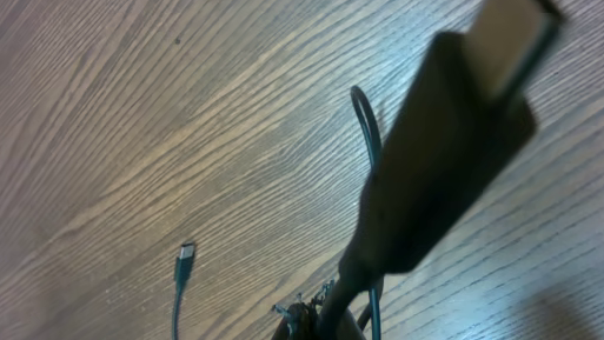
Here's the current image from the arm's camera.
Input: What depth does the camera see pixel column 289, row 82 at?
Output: 12.2 in.
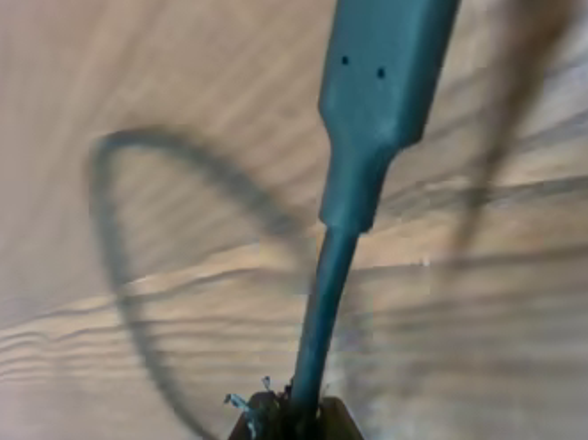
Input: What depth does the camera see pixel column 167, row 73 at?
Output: 6.3 in.
